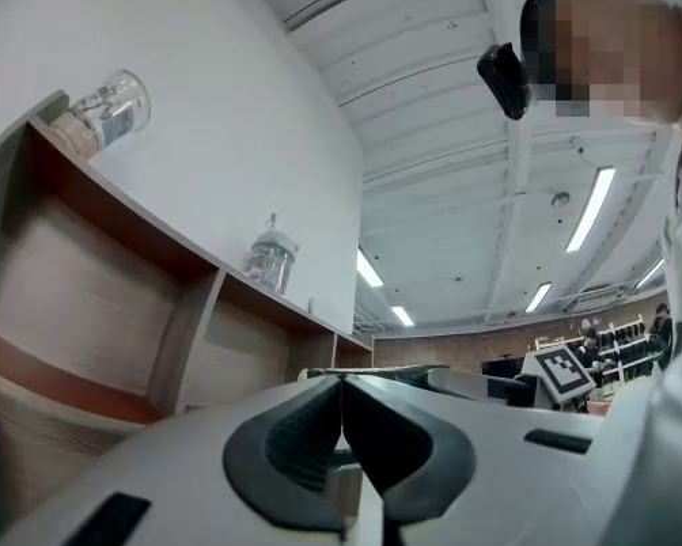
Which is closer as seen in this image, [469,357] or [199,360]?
[199,360]

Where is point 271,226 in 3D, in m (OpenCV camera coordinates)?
(-0.164, -0.111, 0.462)

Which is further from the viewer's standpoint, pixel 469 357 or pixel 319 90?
pixel 469 357

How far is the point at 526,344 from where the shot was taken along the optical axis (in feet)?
12.853

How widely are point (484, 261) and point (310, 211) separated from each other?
10.428ft

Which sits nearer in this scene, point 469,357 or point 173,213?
point 173,213

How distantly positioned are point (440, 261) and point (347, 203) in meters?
2.455

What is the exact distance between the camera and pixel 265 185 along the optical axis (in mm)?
549

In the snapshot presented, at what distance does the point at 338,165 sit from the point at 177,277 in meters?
1.034

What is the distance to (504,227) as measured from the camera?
2.118 metres

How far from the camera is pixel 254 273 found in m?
0.366

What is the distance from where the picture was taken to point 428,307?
4518mm

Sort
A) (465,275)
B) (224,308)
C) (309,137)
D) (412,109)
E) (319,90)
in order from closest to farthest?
(224,308)
(309,137)
(319,90)
(412,109)
(465,275)

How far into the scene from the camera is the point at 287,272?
418 mm

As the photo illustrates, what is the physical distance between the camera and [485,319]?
447.1cm

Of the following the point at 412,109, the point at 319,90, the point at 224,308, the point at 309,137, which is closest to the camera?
the point at 224,308

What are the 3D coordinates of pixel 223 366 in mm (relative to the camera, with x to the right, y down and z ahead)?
(-231, 183, 350)

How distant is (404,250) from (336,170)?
2.066 meters

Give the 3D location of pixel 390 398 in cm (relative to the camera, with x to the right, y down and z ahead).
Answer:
(2.1, 5.2, 7.6)

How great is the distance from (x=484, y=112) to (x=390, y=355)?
553.6 centimetres

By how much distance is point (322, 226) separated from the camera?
31.48 inches

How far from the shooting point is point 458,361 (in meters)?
4.532

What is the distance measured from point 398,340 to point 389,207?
438.3 cm
